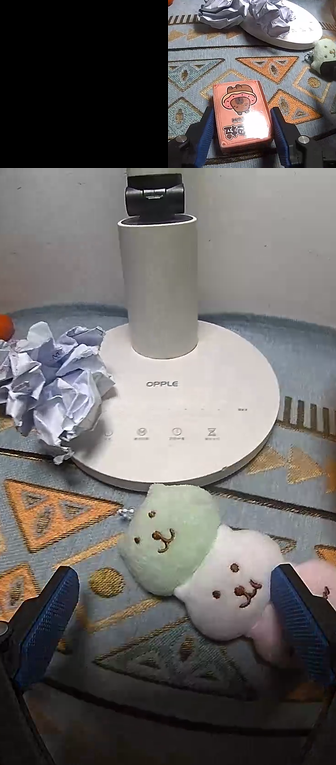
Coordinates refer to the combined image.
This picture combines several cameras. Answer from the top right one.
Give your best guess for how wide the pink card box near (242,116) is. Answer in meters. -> 0.041 meters.
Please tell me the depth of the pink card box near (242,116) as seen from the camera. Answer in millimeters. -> 109 millimeters.
